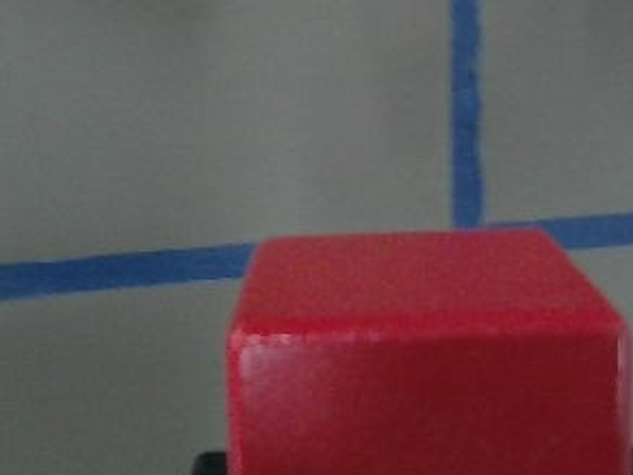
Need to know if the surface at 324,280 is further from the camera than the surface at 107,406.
No.

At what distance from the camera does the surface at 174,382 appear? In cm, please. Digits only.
29

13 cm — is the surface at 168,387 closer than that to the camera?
No.

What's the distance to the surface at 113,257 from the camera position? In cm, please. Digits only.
28

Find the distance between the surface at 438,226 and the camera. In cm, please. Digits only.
29

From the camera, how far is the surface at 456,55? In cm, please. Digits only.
28

